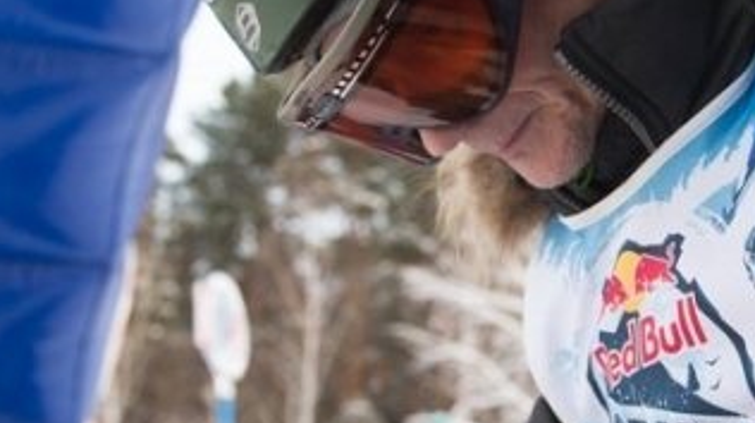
Operator: How far does the white bib at (x=751, y=350) lie from the point of view of this shot?
Options: 70.8 centimeters | 115.3 centimeters | 43.5 centimeters
Robot: 70.8 centimeters
Operator: Camera-to-orange goggle lens at (x=404, y=60) range?
Options: 18.6 centimeters | 37.9 centimeters | 9.1 centimeters | 77.4 centimeters
Robot: 77.4 centimeters
